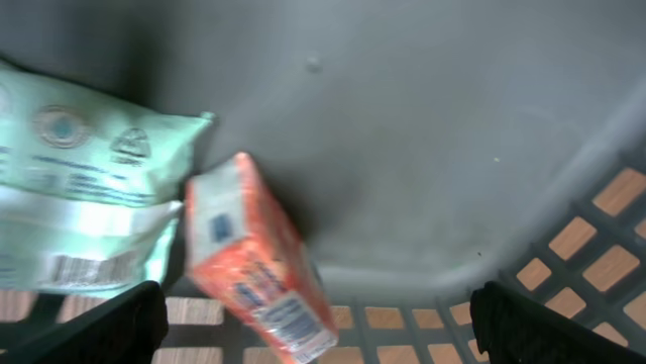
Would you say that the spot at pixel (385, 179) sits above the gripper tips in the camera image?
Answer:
yes
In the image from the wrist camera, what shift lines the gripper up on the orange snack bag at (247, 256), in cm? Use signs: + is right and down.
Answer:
[-2.2, -1.0]
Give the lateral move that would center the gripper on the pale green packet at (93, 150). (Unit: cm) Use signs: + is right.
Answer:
-6.6
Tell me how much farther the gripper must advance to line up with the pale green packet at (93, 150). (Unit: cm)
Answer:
1.8
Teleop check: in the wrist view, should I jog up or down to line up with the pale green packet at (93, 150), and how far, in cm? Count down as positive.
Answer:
-3.9
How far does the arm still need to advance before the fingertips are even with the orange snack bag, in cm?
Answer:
0.7
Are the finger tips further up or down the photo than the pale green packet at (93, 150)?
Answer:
down
